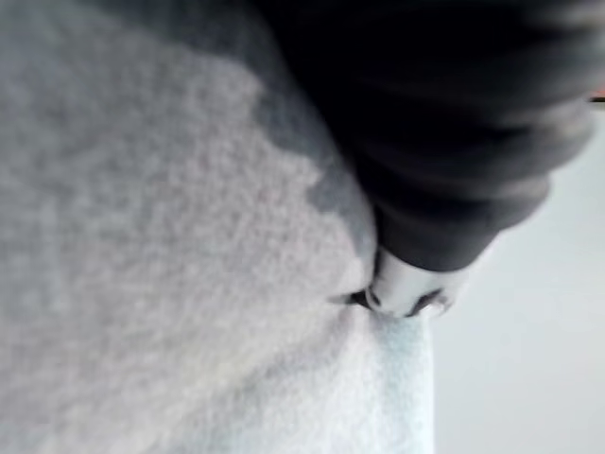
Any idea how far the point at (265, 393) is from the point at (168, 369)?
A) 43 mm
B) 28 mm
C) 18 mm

B)

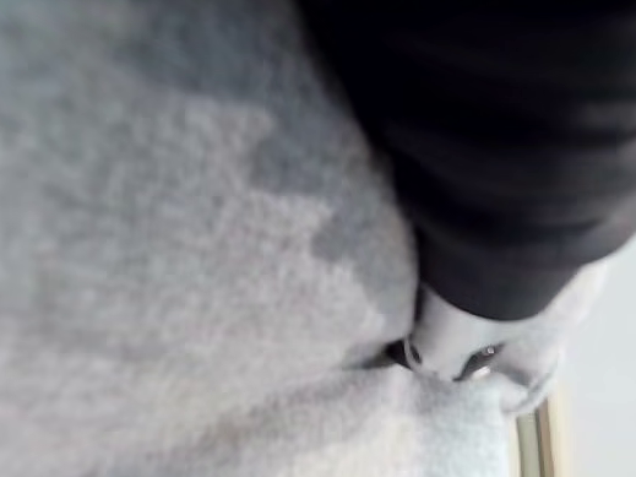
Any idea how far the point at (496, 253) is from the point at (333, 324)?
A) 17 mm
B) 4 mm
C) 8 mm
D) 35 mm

D)

